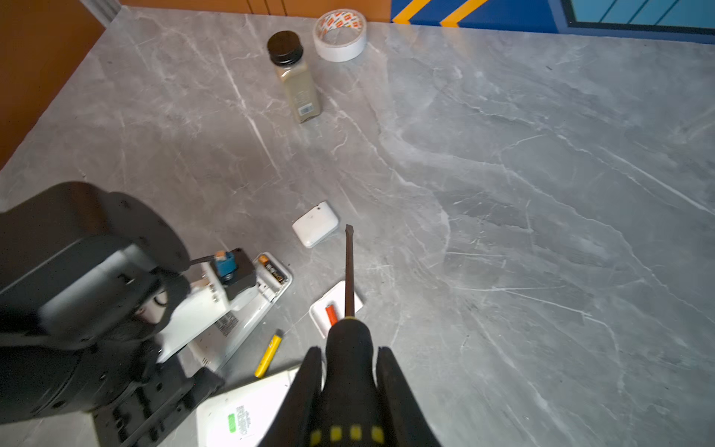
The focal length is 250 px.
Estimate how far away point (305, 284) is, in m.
0.31
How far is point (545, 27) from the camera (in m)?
0.41
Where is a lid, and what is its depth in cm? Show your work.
Location: (284, 42)
Endpoints: (280, 31), (290, 64)
Size in pixels = √((290 − 280)² + (64 − 31)²) = 34 px
Actual size ≈ 4.3 cm
Depth = focal length × actual size / size in pixels = 250 × 4.3 / 34 = 31.6 cm
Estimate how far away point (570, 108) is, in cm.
35.7
